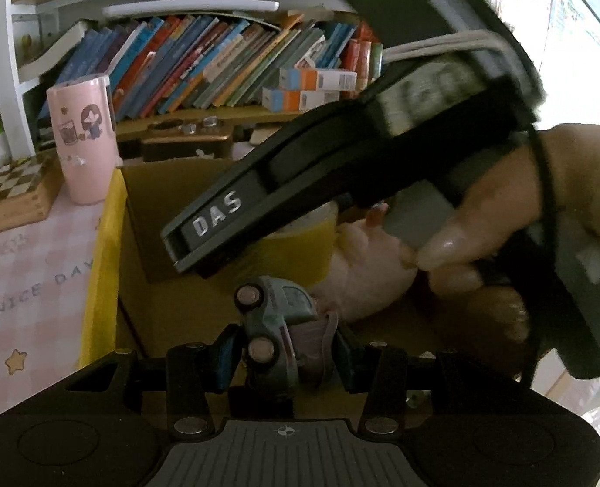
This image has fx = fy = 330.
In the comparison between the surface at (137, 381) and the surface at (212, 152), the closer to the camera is the surface at (137, 381).
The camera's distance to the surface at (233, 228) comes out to 0.101 m.
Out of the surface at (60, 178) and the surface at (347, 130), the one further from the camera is the surface at (60, 178).
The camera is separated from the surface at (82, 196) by 0.357 m.
